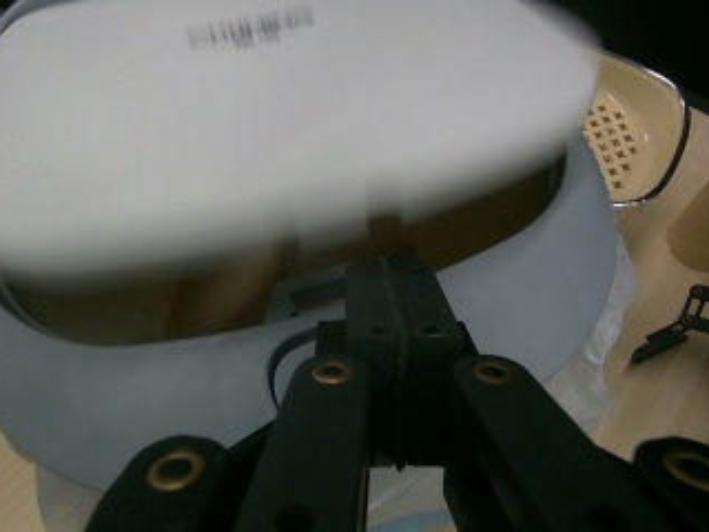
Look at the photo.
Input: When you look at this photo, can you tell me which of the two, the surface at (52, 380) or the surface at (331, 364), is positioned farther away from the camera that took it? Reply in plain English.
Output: The surface at (52, 380) sits farther back.
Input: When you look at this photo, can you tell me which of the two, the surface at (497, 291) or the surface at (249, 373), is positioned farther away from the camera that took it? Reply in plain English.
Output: The surface at (497, 291) sits farther back.
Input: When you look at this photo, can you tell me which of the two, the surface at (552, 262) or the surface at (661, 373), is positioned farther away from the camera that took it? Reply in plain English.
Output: The surface at (661, 373) sits farther back.
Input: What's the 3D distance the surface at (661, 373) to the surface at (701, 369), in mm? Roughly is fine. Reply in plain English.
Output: 32 mm or so.
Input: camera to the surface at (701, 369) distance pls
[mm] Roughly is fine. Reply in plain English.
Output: The camera is 374 mm from the surface at (701, 369).
